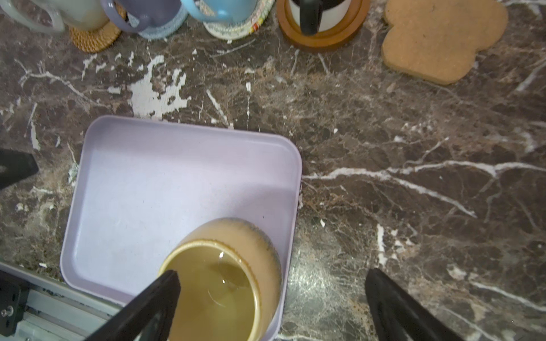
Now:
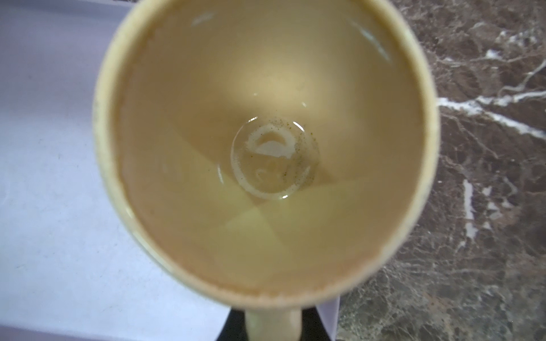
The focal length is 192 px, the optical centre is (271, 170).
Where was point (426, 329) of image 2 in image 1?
[350, 323]
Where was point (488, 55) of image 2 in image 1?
[395, 140]
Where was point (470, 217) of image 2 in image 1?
[382, 250]
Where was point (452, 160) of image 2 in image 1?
[369, 210]
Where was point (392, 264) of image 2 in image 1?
[326, 277]
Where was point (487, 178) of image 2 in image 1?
[395, 223]
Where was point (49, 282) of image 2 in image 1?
[137, 268]
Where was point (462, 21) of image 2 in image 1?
[377, 118]
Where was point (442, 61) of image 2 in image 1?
[362, 144]
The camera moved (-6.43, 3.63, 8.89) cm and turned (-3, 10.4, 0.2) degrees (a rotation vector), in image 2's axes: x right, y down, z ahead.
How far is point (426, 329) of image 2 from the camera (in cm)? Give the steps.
In image 1: (350, 323)
Lens distortion: small, but non-square pixels can throw off triangulation
Depth by eye ≈ 13.5 cm
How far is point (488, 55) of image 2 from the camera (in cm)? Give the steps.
In image 1: (395, 140)
Lens distortion: small, but non-square pixels can throw off triangulation
Depth by eye ≈ 14.2 cm
